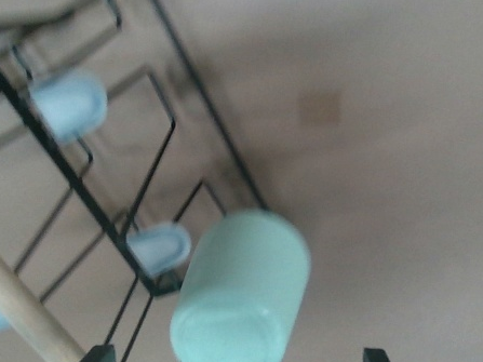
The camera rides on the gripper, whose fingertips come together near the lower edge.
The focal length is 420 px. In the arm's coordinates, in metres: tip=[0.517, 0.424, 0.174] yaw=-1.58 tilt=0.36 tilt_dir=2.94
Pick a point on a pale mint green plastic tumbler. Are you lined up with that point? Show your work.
Pale mint green plastic tumbler: at (247, 276)
Going straight down, the gripper lands at: (261, 239)
Gap right in the image ≈ -0.005 m
Gap up in the image ≈ -0.006 m
Image right, in the arm's axes = (cos(yaw), sin(yaw)) = (cos(-1.58), sin(-1.58)) = (-0.009, -1.000)
Image up, in the arm's axes = (-sin(yaw), cos(yaw)) = (1.000, -0.009)
Move = gap right * image right + gap up * image up = -0.005 * (-0.009, -1.000) + (-0.006) * (1.000, -0.009) = (-0.006, 0.005) m
Target = tip + move = (0.517, 0.424) + (-0.006, 0.005) = (0.511, 0.429) m
Distance to move = sqrt((-0.006)^2 + 0.005^2) = 0.008 m
Lined up (within 0.02 m)? 0.008 < 0.02, so yes
